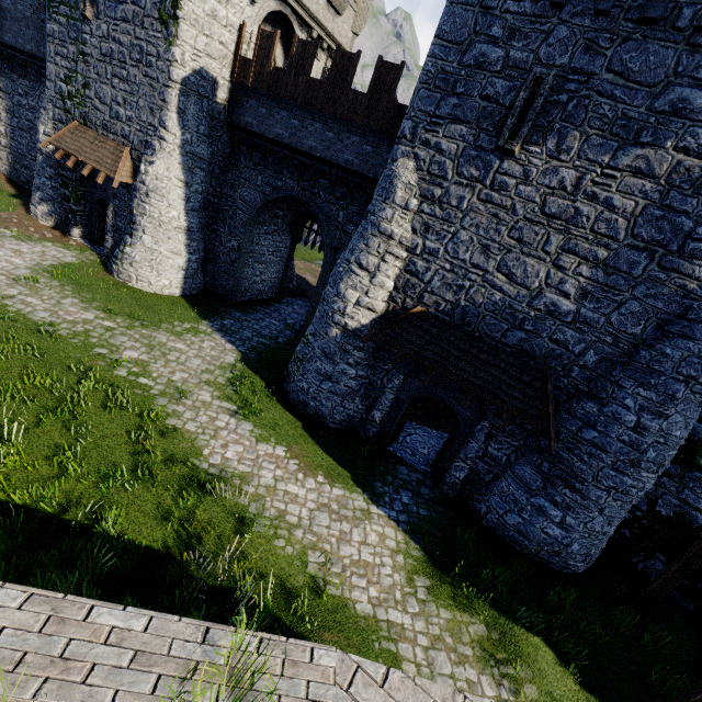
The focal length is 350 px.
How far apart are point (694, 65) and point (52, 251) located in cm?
2416

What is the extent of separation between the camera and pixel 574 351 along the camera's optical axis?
963cm

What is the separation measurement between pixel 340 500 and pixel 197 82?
687 inches

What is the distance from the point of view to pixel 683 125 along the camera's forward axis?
775 cm

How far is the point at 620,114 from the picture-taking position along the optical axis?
819 centimetres

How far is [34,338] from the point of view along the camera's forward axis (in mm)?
11508

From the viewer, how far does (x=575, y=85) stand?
8.45 m

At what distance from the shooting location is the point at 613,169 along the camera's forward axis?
8445mm

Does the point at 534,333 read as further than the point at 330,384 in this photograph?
No

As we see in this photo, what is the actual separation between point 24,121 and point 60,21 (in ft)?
27.5

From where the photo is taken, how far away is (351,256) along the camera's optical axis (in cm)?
1169

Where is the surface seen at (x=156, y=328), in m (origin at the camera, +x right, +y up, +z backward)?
(-8.10, 0.94, -14.61)

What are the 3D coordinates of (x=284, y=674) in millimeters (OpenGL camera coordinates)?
(-443, -2155, -2342)

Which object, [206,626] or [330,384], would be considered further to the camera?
[330,384]

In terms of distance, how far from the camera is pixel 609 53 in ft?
26.4

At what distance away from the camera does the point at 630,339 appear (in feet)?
29.5

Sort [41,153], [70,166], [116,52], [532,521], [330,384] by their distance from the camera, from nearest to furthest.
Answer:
[532,521] → [330,384] → [116,52] → [70,166] → [41,153]

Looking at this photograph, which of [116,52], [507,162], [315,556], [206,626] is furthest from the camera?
[116,52]

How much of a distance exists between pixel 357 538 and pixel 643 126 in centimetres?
1207

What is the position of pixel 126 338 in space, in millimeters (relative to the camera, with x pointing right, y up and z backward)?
(-8493, 478, -13289)

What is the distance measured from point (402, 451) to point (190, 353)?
29.8 feet

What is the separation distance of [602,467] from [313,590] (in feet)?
25.9

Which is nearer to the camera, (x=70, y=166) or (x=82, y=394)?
(x=82, y=394)
